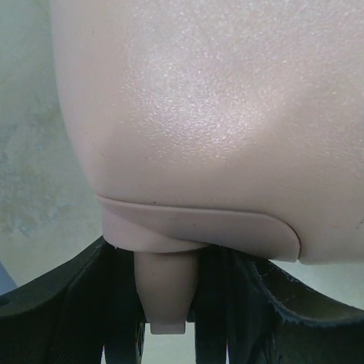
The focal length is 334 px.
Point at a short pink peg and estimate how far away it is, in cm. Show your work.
Pixel: (167, 290)
Edges: (138, 292), (193, 292)
Apparent size = 193 − 138 = 55 px
Actual size ≈ 2.0 cm
Distance = focal length × actual size ÷ apparent size = 334 × 2.0 ÷ 55 = 12.1 cm
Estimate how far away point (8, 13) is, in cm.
33.9
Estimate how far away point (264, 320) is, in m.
0.07
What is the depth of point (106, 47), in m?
0.10
